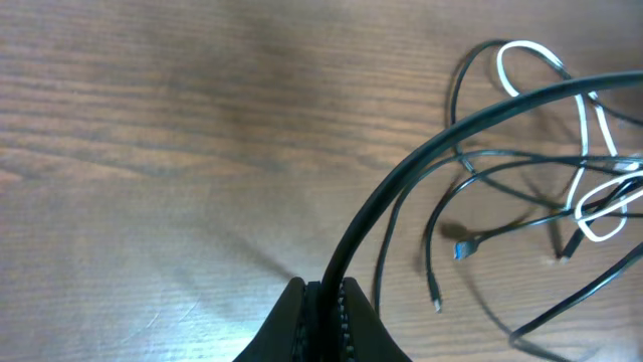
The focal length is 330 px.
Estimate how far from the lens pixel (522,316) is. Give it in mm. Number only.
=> 299
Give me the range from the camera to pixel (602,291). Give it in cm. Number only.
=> 32.4
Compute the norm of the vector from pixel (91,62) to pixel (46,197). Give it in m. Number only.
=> 0.101
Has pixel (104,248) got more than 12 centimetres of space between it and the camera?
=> yes
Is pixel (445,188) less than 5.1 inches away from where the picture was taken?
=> no
